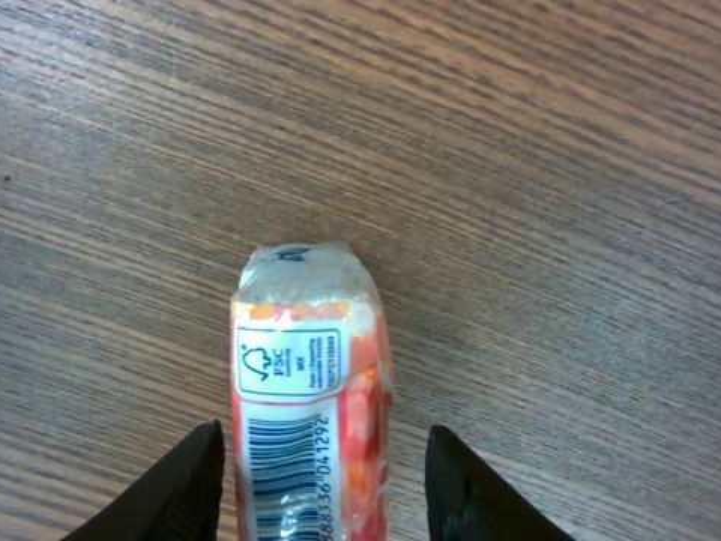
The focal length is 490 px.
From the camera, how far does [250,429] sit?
0.077m

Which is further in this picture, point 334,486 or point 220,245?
point 220,245

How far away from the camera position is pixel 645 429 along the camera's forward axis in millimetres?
142

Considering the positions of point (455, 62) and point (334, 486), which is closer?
point (334, 486)

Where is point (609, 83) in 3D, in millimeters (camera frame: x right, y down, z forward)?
(59, -45, 120)

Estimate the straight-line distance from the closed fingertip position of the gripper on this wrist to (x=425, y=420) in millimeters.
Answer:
50

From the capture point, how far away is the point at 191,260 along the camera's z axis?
0.402 feet

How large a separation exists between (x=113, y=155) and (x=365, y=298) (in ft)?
0.256

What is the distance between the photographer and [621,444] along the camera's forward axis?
0.467ft

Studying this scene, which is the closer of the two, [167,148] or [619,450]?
[167,148]

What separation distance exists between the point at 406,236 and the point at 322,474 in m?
0.065

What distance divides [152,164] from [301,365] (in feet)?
0.234

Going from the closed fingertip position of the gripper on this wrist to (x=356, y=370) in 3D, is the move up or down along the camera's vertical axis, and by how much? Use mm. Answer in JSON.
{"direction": "up", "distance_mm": 19}

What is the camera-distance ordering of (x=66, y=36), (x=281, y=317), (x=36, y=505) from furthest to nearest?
(x=36, y=505), (x=66, y=36), (x=281, y=317)

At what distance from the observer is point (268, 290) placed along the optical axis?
8.1 cm

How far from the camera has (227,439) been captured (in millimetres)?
135

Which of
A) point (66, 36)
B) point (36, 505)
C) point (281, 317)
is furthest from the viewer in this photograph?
point (36, 505)

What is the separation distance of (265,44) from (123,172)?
4.6 cm

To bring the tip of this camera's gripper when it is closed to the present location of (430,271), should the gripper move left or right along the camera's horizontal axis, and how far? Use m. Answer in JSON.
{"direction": "right", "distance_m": 0.025}

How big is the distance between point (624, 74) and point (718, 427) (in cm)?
10.1

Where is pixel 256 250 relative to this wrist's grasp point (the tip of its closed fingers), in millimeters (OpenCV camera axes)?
(-19, -40, 26)

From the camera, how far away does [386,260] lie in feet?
0.413

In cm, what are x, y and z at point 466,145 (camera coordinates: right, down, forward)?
(2.6, -3.1, 12.1)

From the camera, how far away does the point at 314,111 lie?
0.117 meters

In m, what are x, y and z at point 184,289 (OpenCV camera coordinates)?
(-0.046, 0.005, 0.124)

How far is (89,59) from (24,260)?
0.176 ft

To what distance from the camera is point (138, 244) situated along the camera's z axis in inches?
4.76
